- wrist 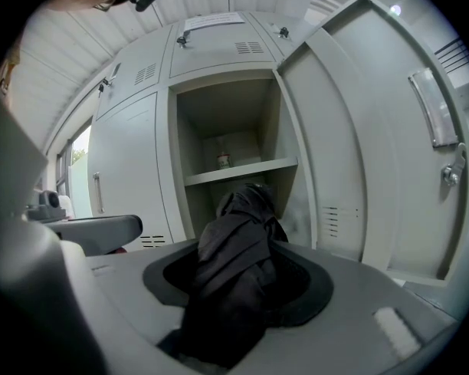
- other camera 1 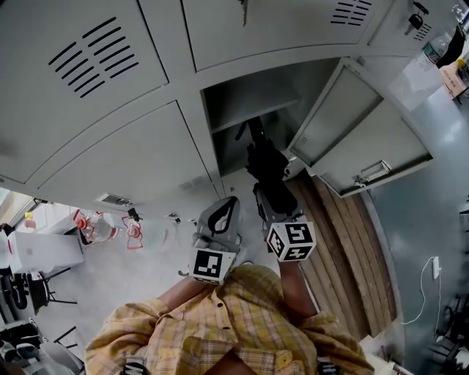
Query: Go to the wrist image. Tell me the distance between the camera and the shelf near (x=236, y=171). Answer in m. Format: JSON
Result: {"value_m": 0.247}
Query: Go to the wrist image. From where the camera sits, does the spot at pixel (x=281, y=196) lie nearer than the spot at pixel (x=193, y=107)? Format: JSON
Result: {"value": false}
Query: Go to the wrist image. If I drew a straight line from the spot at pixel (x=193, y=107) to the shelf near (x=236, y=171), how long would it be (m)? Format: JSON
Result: {"value_m": 0.247}
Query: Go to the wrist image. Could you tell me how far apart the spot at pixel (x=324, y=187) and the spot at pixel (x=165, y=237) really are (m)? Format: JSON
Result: {"value_m": 0.314}
